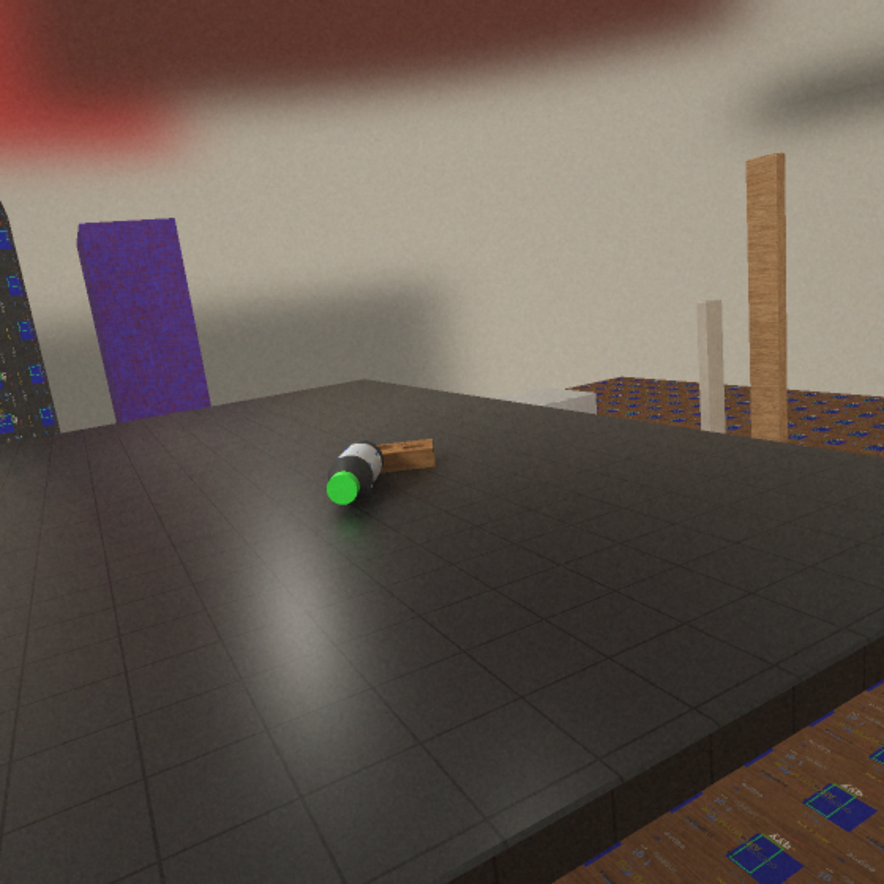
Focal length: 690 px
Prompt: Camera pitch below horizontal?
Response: approximately 13 degrees

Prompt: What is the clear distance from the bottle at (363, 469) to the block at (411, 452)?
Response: approximately 19 millimetres

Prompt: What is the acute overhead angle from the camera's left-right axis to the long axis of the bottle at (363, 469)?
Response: approximately 86 degrees

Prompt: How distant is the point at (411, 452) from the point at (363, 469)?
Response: approximately 117 millimetres

